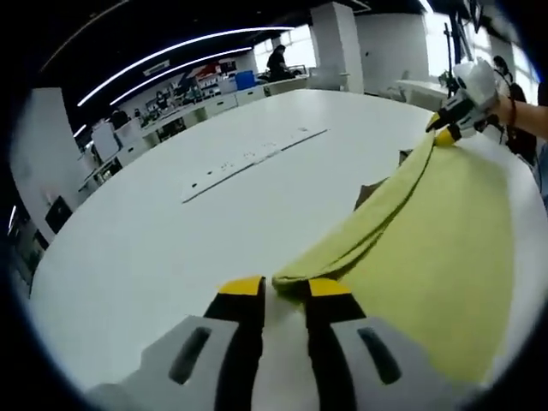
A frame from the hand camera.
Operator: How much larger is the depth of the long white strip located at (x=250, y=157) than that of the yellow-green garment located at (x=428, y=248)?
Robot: 17.9 centimetres.
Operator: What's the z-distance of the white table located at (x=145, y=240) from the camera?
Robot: 18.7 centimetres.
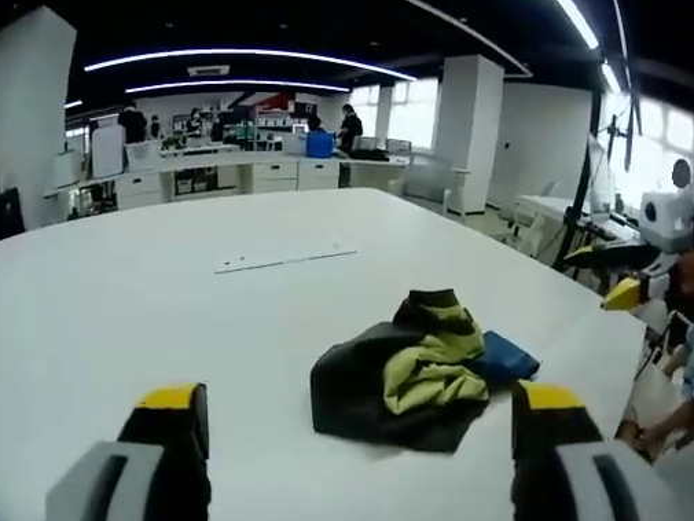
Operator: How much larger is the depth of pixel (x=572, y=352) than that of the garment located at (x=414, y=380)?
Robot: 8.1 centimetres.
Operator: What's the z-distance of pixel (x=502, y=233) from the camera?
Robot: 335.7 centimetres.
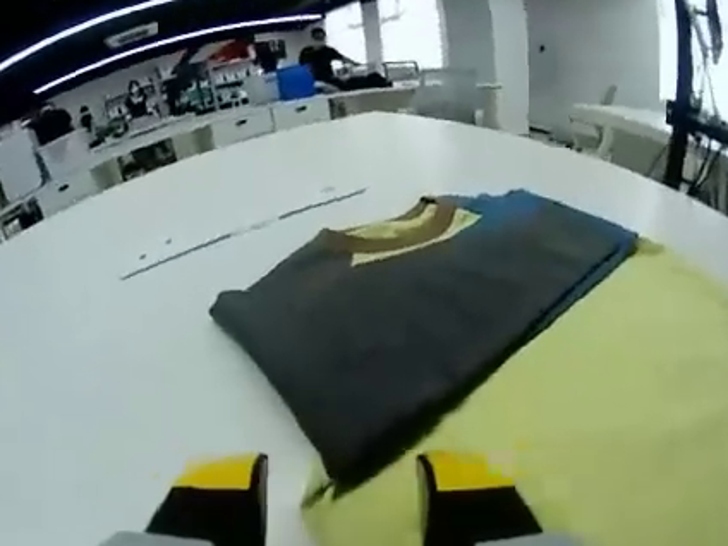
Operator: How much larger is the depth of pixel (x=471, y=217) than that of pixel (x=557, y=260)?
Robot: 7.4 centimetres.
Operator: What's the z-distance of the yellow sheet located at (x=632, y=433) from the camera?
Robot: 12.4 centimetres.
